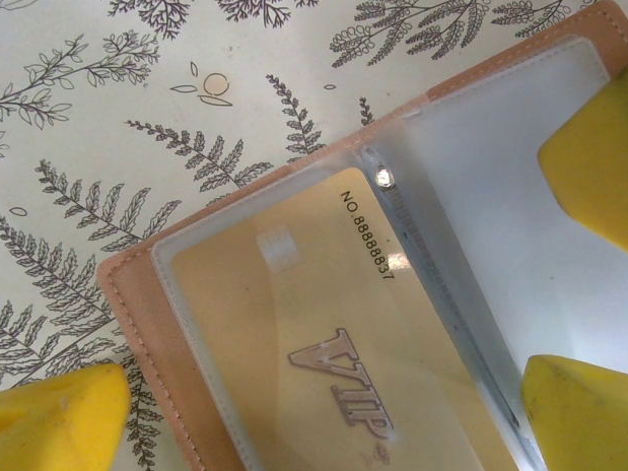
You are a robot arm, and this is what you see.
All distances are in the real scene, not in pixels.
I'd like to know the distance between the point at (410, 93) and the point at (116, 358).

111 millimeters

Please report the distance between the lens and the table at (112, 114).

117 millimeters

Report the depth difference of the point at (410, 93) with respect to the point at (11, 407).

41 millimeters

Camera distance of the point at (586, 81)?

109 millimeters

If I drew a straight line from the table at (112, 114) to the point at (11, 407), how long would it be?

81 millimeters

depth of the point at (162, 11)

121 millimeters

